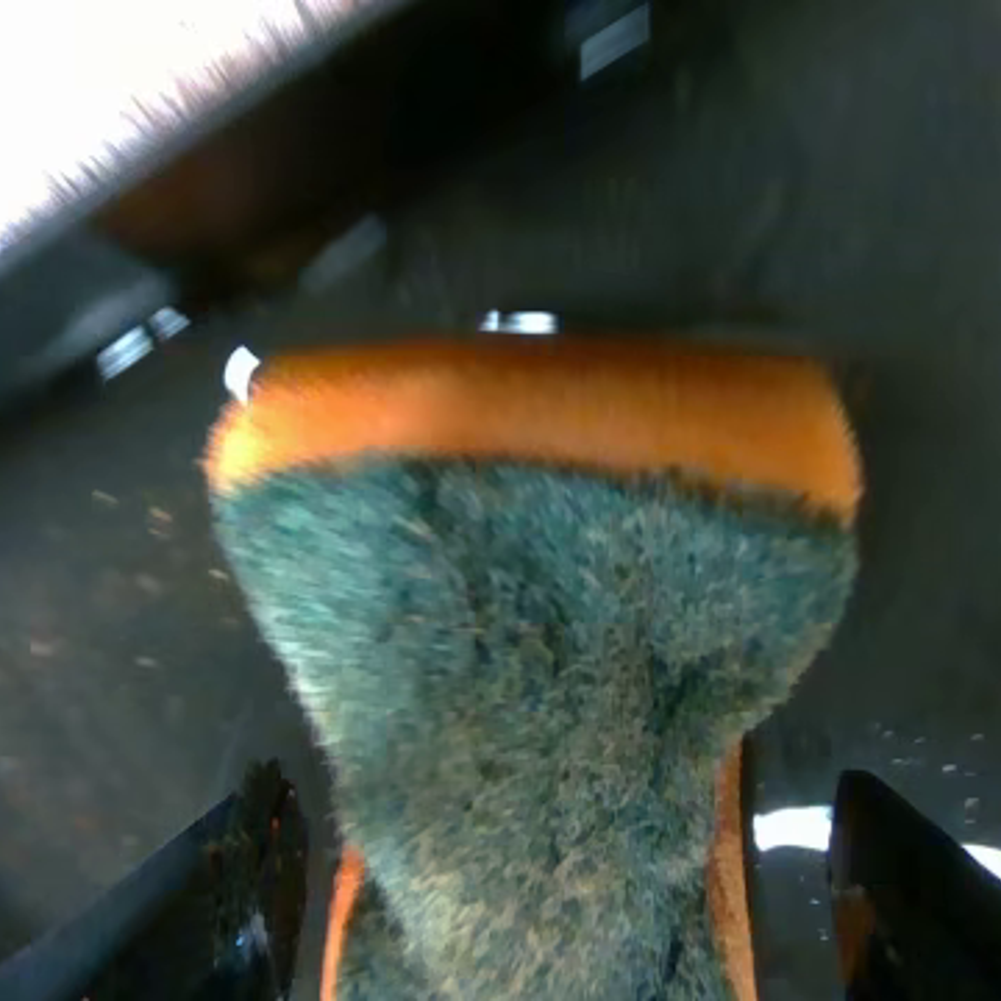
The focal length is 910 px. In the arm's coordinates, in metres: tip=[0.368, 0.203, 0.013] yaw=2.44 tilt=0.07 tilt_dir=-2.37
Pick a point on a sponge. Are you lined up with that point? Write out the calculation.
Sponge: pixel (538, 518)
Going straight down, the gripper lands at: (556, 822)
Error right in the image ~ -0.002 m
Error up in the image ~ 0.038 m
Image right, in the arm's axes = (cos(yaw), sin(yaw)) = (cos(2.44), sin(2.44)) = (-0.764, 0.645)
Image up, in the arm's axes = (-sin(yaw), cos(yaw)) = (-0.645, -0.764)
Move = error right * image right + error up * image up = -0.002 * (-0.764, 0.645) + 0.038 * (-0.645, -0.764) = (-0.023, -0.030) m
New position = tip + move = (0.368, 0.203) + (-0.023, -0.030) = (0.345, 0.173) m
Distance to move = sqrt((-0.023)**2 + (-0.030)**2) = 0.038 m
Lined up (within 0.02 m)? 0.038 >= 0.02, so no
